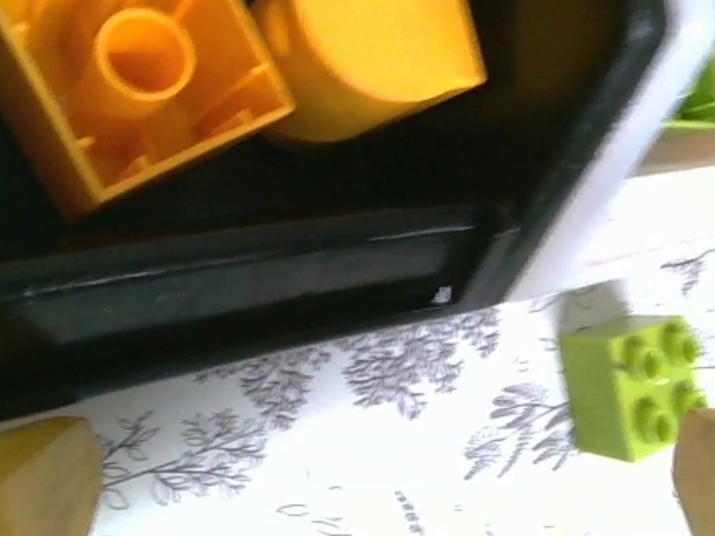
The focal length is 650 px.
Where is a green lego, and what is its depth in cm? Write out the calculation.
Position in the image: (636, 380)
Opposite edges: (568, 400), (694, 375)
Span in the image = √((694 - 568)² + (400 - 375)²) = 128 px
Actual span ≈ 3.5 cm
Depth = focal length × actual span / span in the image = 650 × 3.5 / 128 = 17.8 cm
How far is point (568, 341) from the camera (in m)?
0.175
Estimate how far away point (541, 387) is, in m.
0.173
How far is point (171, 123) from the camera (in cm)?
10.3
